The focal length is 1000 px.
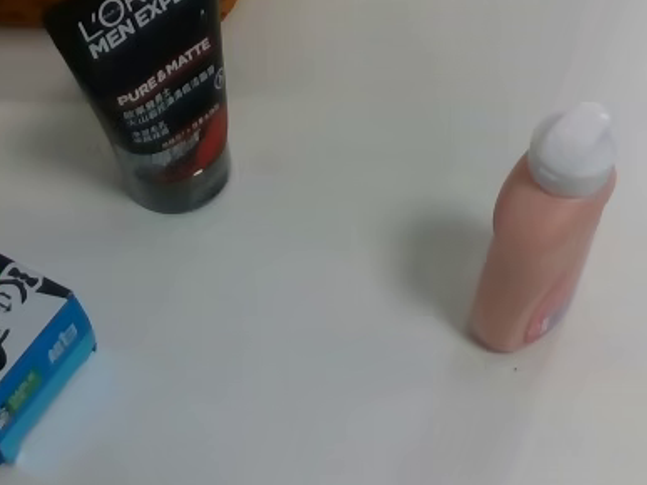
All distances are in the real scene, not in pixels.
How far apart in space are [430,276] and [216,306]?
0.303ft

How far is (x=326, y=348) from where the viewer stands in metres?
0.416

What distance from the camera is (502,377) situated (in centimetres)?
40.9

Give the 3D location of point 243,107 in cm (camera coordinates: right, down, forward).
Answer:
(-3.9, -6.5, 48.6)

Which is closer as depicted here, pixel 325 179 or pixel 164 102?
pixel 164 102

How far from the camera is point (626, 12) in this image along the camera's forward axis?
519 millimetres

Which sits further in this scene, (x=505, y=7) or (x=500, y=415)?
(x=505, y=7)

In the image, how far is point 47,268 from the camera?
1.436 ft

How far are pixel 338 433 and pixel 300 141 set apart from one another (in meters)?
0.146

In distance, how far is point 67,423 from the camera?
39.9 centimetres

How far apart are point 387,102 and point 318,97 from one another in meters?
0.034

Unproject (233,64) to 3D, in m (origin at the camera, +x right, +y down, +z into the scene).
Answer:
(-0.045, -0.089, 0.501)

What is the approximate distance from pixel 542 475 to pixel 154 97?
0.207m

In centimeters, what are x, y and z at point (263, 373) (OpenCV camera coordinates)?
(-2.4, 5.3, 41.0)

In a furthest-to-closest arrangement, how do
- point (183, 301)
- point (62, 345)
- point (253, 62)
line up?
point (253, 62)
point (183, 301)
point (62, 345)

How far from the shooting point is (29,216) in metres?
0.452

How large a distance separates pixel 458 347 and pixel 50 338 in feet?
0.530

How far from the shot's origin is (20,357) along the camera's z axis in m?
0.369

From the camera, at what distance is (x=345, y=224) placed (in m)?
0.448

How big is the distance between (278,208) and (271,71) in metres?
0.084

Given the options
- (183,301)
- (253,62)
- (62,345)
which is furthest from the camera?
(253,62)

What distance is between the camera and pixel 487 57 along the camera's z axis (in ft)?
1.651
